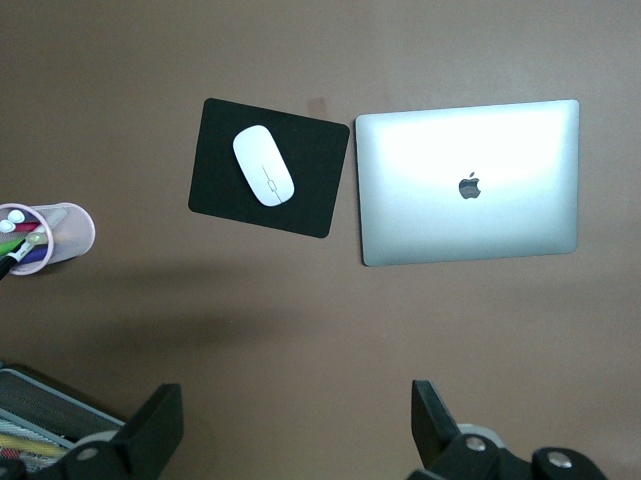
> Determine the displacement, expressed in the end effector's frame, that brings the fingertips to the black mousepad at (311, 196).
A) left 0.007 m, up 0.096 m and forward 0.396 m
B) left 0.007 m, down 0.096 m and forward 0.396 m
A
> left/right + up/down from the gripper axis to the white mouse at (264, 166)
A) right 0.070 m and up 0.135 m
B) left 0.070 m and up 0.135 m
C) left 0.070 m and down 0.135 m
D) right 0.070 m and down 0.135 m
B
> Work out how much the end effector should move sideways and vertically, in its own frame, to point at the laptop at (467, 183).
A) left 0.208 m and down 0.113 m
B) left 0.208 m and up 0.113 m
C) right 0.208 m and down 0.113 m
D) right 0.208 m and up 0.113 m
D
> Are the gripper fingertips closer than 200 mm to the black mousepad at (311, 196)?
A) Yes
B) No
B
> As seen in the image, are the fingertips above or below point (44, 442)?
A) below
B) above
B
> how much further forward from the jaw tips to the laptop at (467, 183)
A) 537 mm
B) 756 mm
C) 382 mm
C
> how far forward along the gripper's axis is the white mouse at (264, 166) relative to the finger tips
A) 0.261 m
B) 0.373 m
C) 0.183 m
B
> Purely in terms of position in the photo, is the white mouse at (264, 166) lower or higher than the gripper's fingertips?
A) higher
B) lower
A
